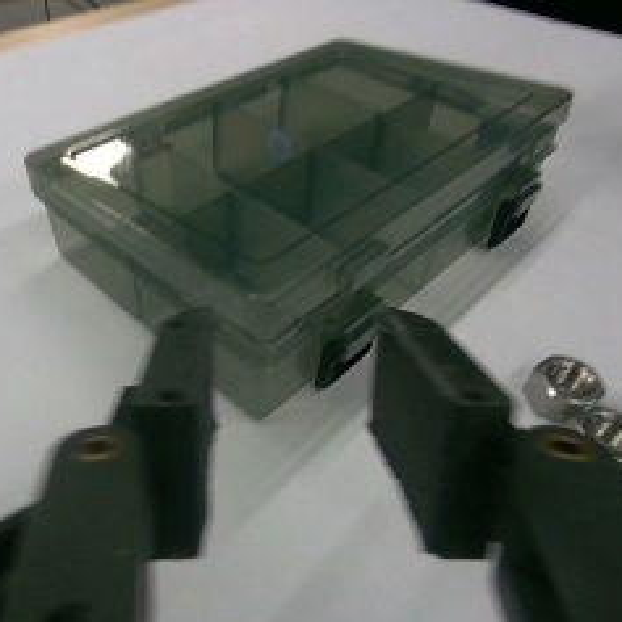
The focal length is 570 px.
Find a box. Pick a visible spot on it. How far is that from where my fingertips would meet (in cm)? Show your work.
Where the fingertips would meet: pixel (301, 347), depth ≈ 11.2 cm
Box: pixel (284, 169), depth ≈ 23.4 cm
Forward = object depth - fingertip depth = 23.4 - 11.2 = 12.2 cm
Right of the fingertips ≈ 0.5 cm
Down from the fingertips ≈ -6.6 cm
Total distance = √(forward² + right² + down²) = √(12.2² + 0.5² + (-6.6)²) = 13.9 cm
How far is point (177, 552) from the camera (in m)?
0.08
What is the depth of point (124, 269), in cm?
20.4
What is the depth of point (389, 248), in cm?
18.8
